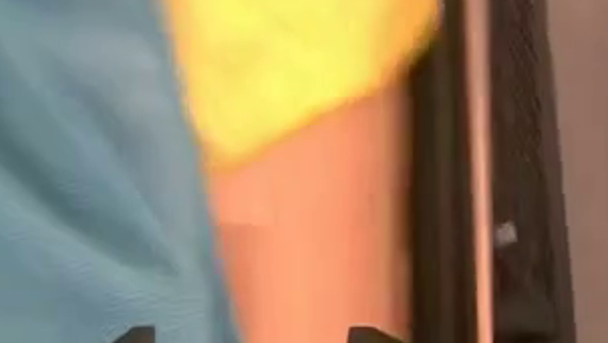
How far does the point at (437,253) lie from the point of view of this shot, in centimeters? Its depth is about 29.1 centimeters.
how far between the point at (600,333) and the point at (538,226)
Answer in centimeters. Best guess: 103.4 centimeters.
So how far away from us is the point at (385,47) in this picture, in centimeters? It's about 30.2 centimeters away.
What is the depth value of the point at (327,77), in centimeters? Its depth is about 28.7 centimeters.
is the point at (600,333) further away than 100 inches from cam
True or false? False.
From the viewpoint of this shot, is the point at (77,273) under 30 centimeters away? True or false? True.
